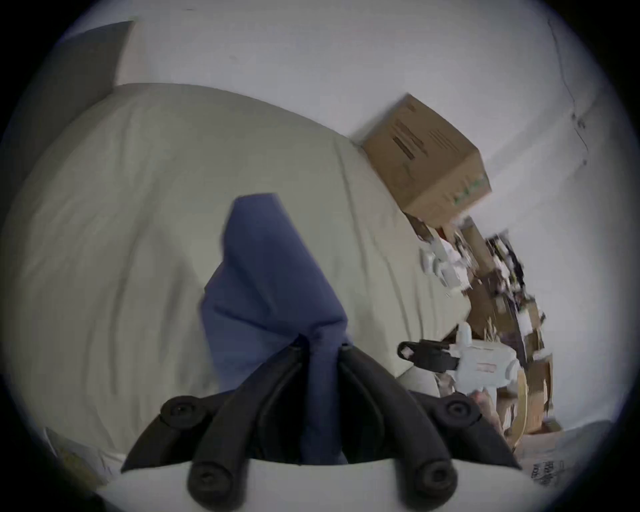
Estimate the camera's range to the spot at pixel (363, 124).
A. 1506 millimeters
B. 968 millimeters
B
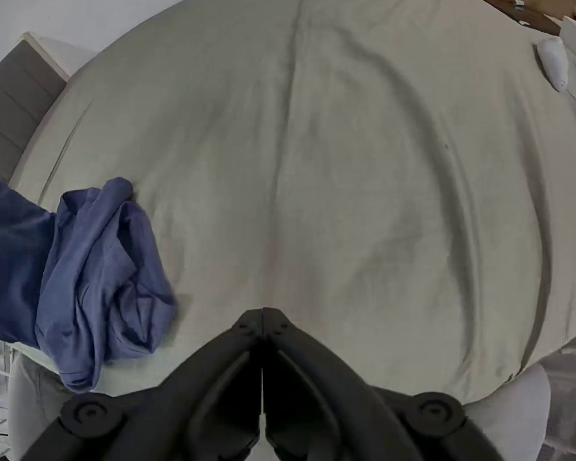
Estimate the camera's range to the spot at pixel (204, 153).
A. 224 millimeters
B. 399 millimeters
A
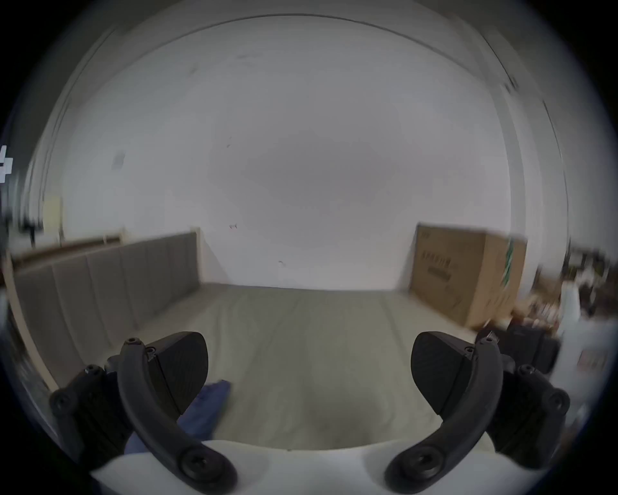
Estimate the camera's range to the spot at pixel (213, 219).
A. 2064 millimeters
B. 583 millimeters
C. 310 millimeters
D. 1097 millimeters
D
